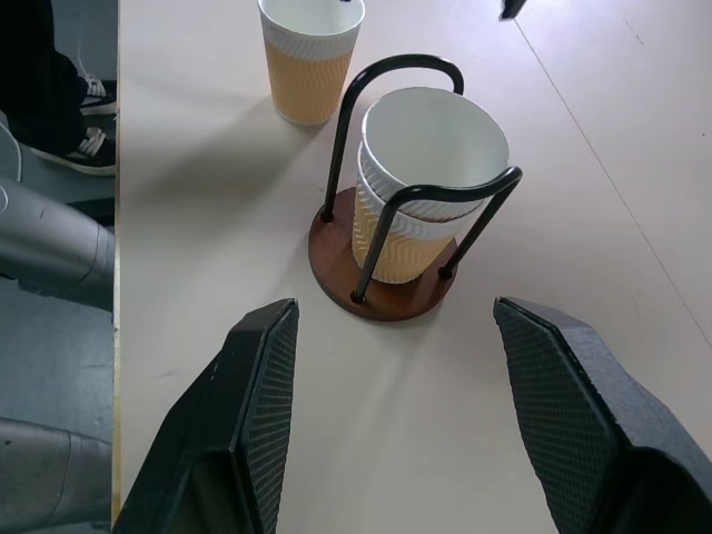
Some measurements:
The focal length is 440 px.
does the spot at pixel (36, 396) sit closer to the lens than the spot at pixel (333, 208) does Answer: no
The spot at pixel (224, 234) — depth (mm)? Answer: 304
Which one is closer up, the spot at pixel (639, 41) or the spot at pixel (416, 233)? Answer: spot at pixel (416, 233)
